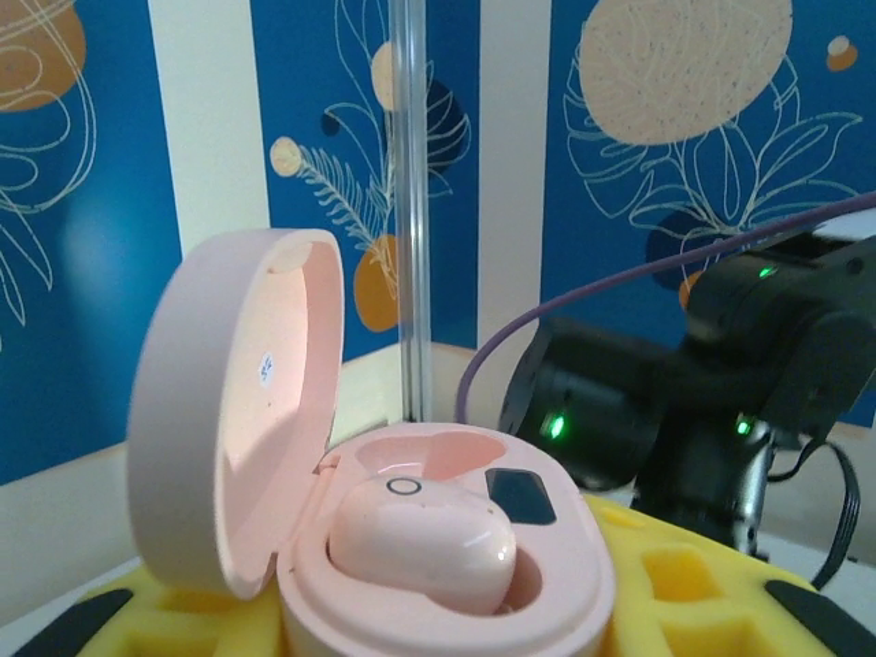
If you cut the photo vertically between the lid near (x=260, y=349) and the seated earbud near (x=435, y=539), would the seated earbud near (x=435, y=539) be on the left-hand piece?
no

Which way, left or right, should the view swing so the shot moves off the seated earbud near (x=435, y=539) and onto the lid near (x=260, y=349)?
left

